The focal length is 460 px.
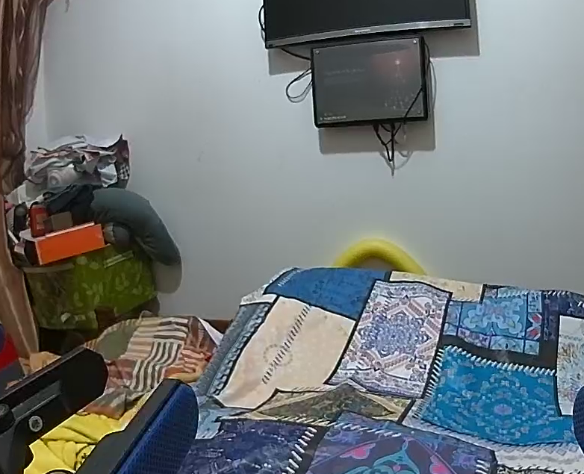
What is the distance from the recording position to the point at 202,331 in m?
1.263

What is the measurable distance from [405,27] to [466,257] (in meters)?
0.842

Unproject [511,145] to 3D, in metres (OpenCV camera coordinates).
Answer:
(0.730, -0.319, 1.416)

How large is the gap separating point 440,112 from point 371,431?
125.2cm

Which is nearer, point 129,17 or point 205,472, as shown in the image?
point 205,472

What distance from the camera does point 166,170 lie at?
1.958 meters

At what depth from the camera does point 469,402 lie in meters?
0.677

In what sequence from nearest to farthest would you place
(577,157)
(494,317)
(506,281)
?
(494,317)
(577,157)
(506,281)

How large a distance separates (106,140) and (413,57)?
1320 mm

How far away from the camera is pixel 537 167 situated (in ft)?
4.585

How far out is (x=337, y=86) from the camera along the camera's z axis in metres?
1.525

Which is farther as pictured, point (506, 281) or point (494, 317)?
point (506, 281)

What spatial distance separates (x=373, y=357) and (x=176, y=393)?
0.745 meters

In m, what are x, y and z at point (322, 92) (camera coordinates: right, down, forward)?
(0.093, -0.500, 1.551)

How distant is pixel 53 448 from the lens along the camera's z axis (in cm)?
60.6

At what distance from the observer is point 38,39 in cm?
204.5

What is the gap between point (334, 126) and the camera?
1.586m

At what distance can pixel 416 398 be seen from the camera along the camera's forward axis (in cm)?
67.8

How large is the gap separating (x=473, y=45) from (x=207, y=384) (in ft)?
4.368

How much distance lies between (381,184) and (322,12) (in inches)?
26.08

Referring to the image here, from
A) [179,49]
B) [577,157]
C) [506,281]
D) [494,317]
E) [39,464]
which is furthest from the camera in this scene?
[179,49]

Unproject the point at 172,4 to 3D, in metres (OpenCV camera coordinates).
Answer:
(-0.556, -0.997, 1.787)

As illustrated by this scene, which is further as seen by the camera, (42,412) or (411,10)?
(411,10)
